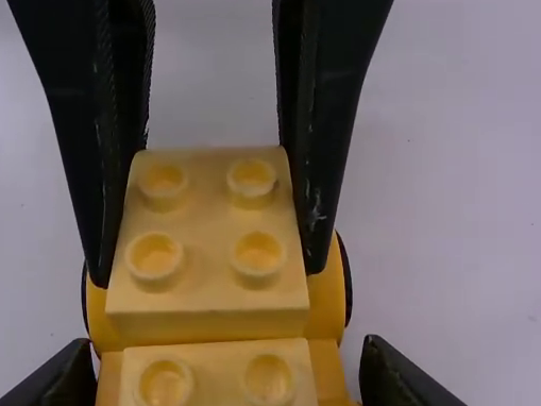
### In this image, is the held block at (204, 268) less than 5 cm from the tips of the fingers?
yes

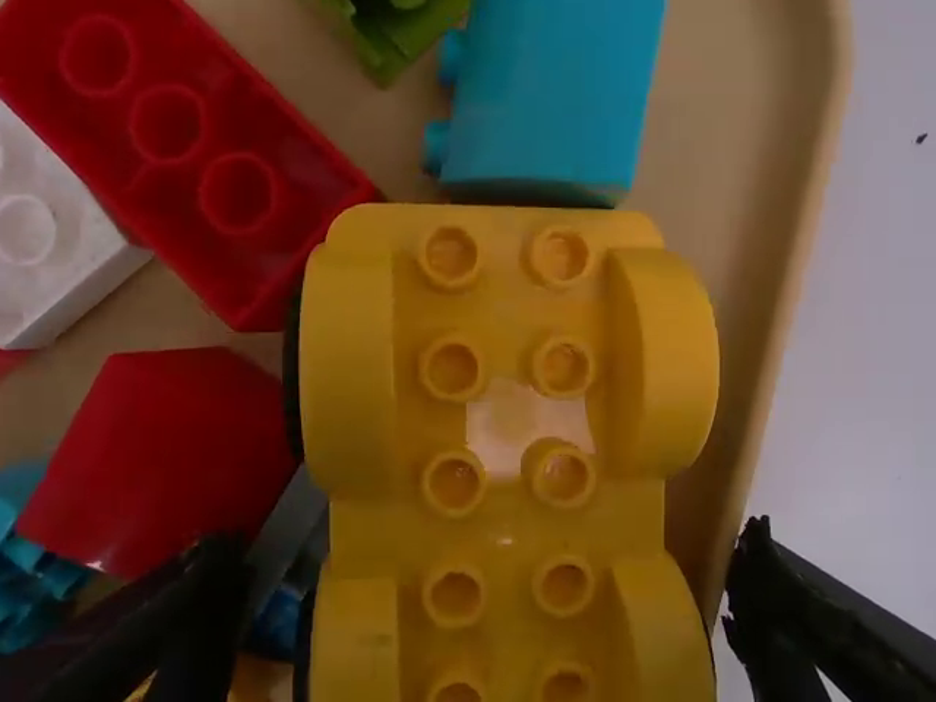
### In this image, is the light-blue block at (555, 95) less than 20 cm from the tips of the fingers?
yes

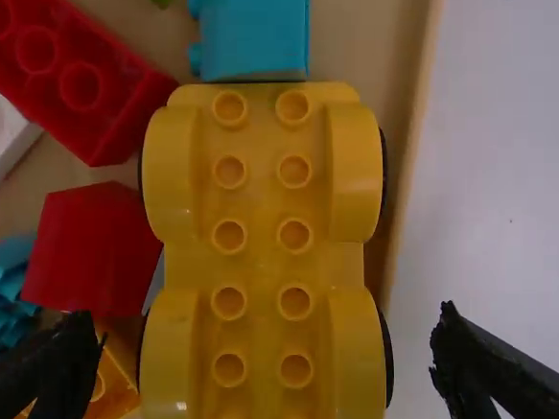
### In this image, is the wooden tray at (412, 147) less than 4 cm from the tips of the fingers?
no

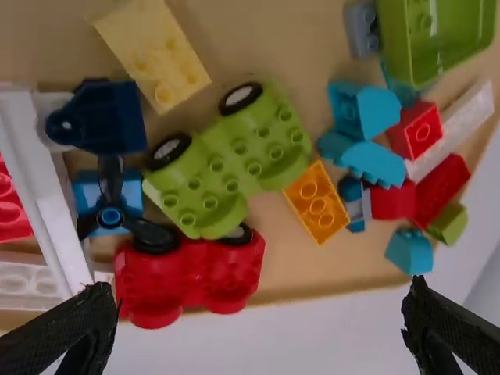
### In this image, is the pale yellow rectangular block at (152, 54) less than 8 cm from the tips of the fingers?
no

